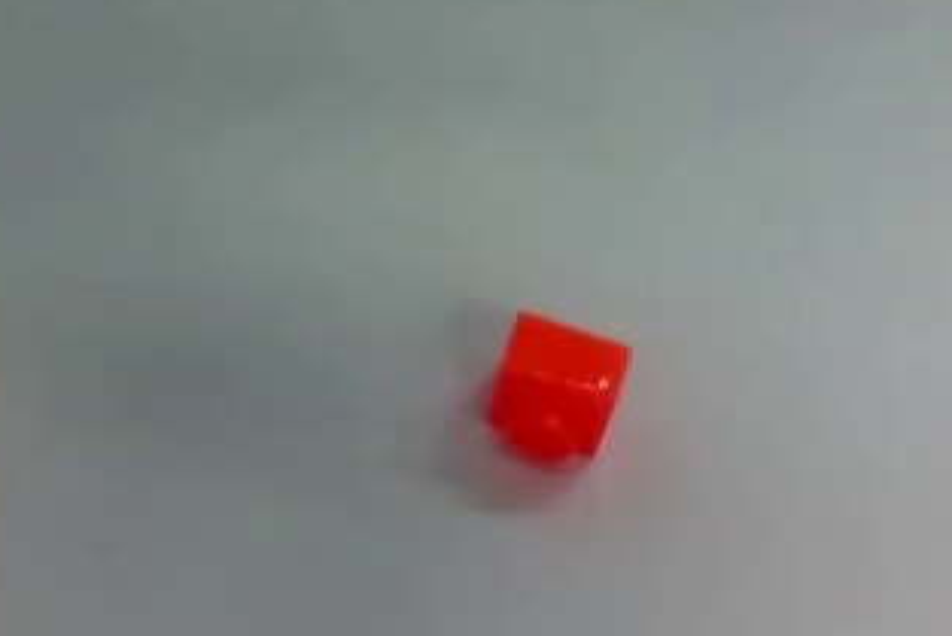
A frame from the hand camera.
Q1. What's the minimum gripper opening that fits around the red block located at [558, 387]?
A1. 1.5 cm

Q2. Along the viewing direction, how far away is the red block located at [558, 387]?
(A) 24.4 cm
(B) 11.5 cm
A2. A

